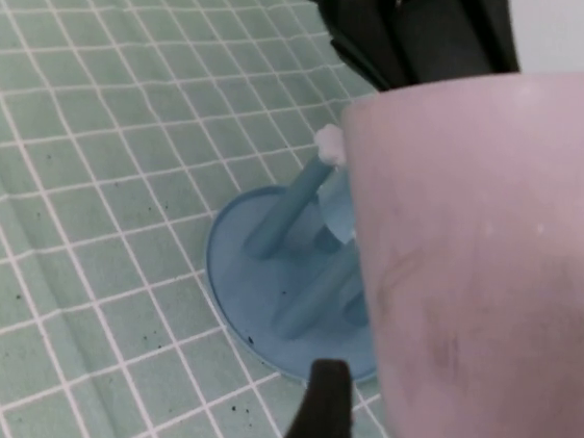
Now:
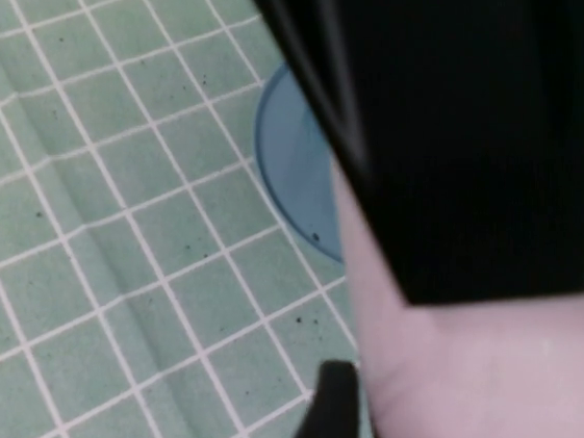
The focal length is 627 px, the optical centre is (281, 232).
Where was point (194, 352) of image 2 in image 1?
[145, 428]
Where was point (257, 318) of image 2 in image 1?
[200, 404]
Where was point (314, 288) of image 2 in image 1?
[247, 383]
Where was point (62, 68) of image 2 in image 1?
[48, 179]
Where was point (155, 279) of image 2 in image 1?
[116, 362]
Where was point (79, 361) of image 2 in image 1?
[44, 428]
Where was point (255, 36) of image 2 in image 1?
[210, 177]
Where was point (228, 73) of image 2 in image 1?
[185, 202]
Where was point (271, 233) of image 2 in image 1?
[214, 333]
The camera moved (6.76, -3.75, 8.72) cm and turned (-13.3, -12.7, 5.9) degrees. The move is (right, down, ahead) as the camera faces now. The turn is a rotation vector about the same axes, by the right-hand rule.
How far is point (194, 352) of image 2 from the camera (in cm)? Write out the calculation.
Same point in image 1: (145, 428)
Lens distortion: small
Corrected for the turn = (145, 428) rotated by (13.3, 12.7, -5.9) degrees = (301, 279)
Parallax in x = 301 − 194 = 107 px
Pixels from centre = 301 − 281 = 20 px
Depth = (focal length × move right − pixels from centre × move ahead) ÷ parallax = (627 × 6.76 − 20 × 8.72) ÷ 107 = (4238.52 − 174.4) ÷ 107 = 4064.12 ÷ 107 = 38.0 cm
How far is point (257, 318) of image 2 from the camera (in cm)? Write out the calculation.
Same point in image 1: (200, 404)
Lens distortion: small
Corrected for the turn = (200, 404) rotated by (13.3, 12.7, -5.9) degrees = (350, 254)
Parallax in x = 350 − 257 = 93 px
Pixels from centre = 350 − 281 = 69 px
Depth = (focal length × move right − pixels from centre × move ahead) ÷ parallax = (627 × 6.76 − 69 × 8.72) ÷ 93 = (4238.52 − 601.68) ÷ 93 = 3636.84 ÷ 93 = 39.1 cm
